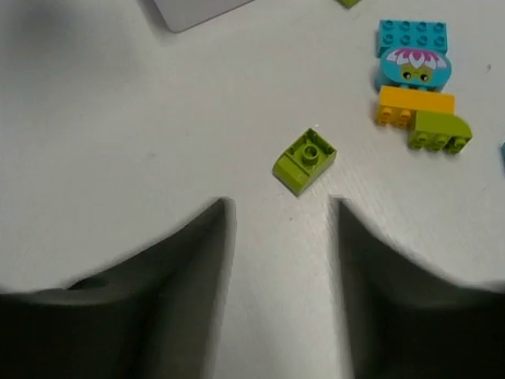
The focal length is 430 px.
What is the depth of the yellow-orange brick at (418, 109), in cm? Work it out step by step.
Physical size ≈ 5.8 cm
Edges: (378, 104), (447, 113)
Size in the image = √((447 - 378)² + (113 - 104)²) = 70 px
Distance = focal length · physical size / size in the image = 430 · 5.8 / 70 = 35.6 cm
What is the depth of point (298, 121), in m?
0.398
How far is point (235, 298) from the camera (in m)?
0.342
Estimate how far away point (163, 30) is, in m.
0.438
